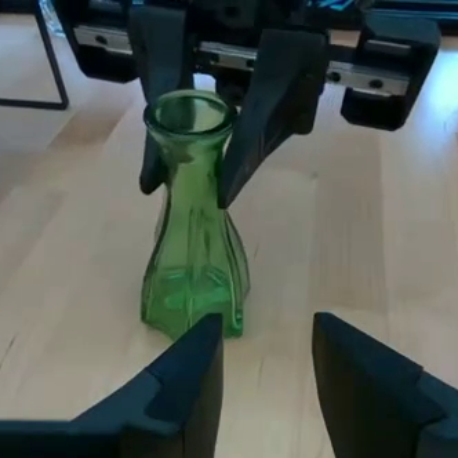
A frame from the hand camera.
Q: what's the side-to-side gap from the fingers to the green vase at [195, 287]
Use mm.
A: left: 25 mm
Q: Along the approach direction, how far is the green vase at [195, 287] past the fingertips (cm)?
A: 10.7 cm
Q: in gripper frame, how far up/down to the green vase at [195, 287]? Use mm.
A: down: 37 mm
